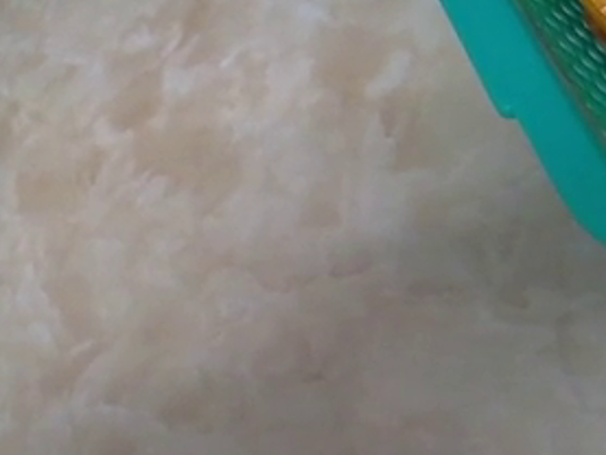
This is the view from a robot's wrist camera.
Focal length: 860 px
Q: Can you tell how far the spot at (x=357, y=160) is from the camera? Tell me briefly.
A: 14.7 inches, roughly.
Q: What's the distance to the spot at (x=399, y=394) from the camera position? Tell me briefly.
A: Maybe 12.6 inches.
Q: Let me know whether the spot at (x=401, y=340) is farther from the camera than 30 inches. True or false?
A: False.
Q: Has the spot at (x=456, y=296) got more than 27 inches of space between it and the camera? True or false?
A: False.
Q: So how far away from us is the spot at (x=278, y=180) in this picture? Tell me briefly.
A: Roughly 15.5 inches.
Q: From this vantage point, how far off is the spot at (x=191, y=276)? Tell me briefly.
A: 15.8 inches, roughly.
Q: Quick one: depth of the spot at (x=602, y=403)? Tell me briefly.
A: That's 10.9 inches.
